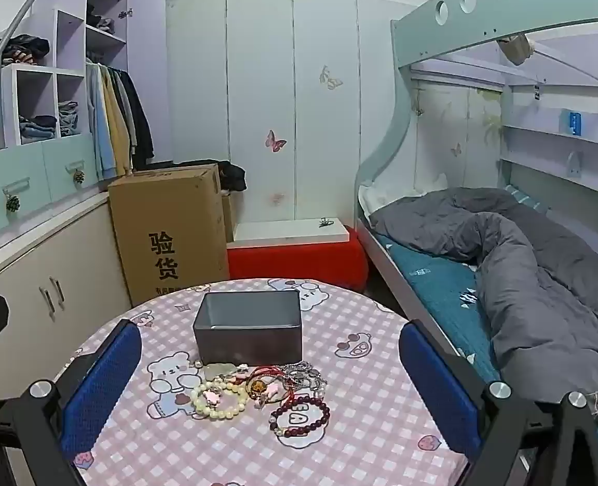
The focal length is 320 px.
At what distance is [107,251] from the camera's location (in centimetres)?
117.7

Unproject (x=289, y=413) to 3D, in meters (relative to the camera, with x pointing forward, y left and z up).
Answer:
(0.341, 0.007, -0.200)

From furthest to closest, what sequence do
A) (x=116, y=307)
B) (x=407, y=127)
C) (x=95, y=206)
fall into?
(x=407, y=127)
(x=116, y=307)
(x=95, y=206)

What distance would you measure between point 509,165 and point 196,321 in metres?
2.39

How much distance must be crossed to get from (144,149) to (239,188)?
0.58 metres

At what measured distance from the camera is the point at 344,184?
196.7 cm

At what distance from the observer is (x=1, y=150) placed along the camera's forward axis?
61.7 centimetres

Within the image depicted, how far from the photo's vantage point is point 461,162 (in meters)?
1.96

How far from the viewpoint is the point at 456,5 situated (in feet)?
3.04

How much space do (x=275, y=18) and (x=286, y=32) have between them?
11.0cm

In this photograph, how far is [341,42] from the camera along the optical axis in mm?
1639

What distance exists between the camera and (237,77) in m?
1.67

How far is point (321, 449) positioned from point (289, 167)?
174.7cm

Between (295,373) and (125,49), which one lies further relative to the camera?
(125,49)

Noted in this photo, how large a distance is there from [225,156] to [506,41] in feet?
5.25

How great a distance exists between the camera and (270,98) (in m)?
1.74

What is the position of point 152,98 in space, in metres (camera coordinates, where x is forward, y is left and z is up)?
(1.570, 0.825, 0.832)

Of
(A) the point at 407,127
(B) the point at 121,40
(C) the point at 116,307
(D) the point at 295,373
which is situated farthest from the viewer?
(A) the point at 407,127

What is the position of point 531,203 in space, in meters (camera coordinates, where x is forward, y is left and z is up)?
(1.702, -1.547, 0.243)

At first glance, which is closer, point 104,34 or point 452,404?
point 452,404

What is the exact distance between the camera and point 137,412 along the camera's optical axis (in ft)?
1.05

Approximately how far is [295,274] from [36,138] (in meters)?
1.42

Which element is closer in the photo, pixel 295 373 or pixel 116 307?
pixel 295 373
